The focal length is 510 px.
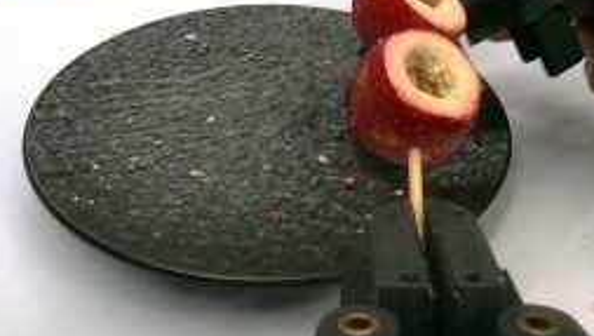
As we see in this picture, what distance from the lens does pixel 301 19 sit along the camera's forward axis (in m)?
0.310

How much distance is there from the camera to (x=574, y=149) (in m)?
0.251

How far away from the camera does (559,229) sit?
0.680 feet

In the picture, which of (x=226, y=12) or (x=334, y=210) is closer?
(x=334, y=210)

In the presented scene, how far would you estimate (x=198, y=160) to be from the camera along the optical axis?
8.85 inches

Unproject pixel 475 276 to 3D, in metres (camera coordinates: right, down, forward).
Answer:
(0.028, 0.017, 0.075)

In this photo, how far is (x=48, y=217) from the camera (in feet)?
0.710

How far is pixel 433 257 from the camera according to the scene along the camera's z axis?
88mm

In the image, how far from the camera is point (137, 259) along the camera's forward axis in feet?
0.547

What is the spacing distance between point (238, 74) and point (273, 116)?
41 millimetres

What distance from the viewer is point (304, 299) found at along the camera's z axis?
0.182 metres

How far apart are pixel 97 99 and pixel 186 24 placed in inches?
3.04

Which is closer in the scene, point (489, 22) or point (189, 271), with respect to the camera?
point (189, 271)

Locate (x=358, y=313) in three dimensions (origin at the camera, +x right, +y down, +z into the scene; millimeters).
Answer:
(9, 21, 72)

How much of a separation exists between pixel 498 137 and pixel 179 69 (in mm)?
163

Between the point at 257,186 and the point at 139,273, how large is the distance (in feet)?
0.182

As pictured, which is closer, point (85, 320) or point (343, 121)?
point (85, 320)
